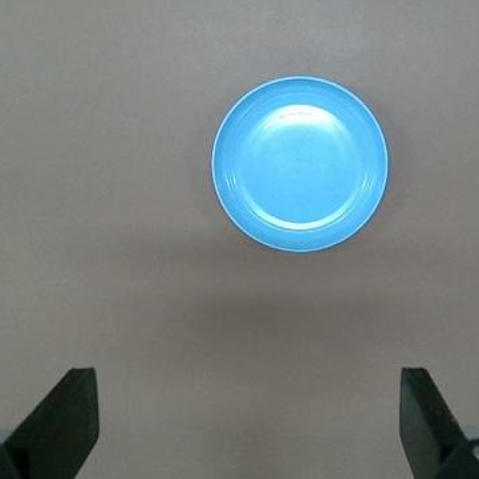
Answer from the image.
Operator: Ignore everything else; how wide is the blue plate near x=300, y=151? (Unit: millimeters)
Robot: approximately 196 mm
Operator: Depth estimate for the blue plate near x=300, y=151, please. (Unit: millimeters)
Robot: approximately 590 mm
